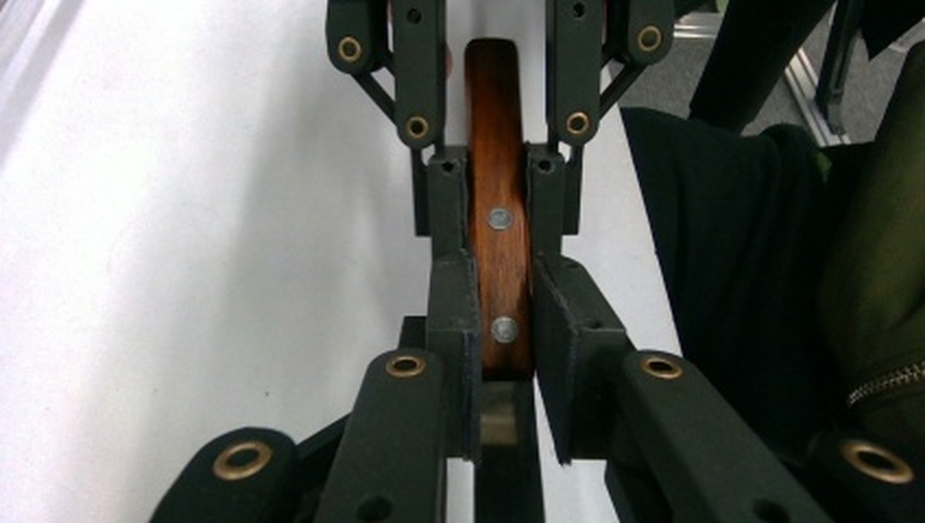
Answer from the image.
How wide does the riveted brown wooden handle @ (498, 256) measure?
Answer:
roughly 1 cm
